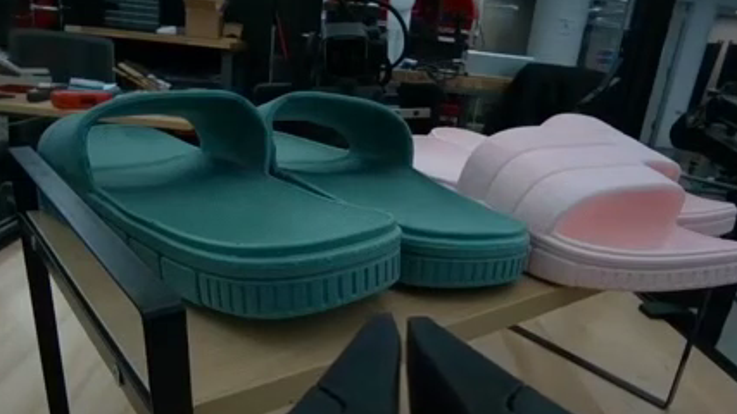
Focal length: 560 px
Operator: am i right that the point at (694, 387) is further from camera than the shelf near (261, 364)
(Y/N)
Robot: Y
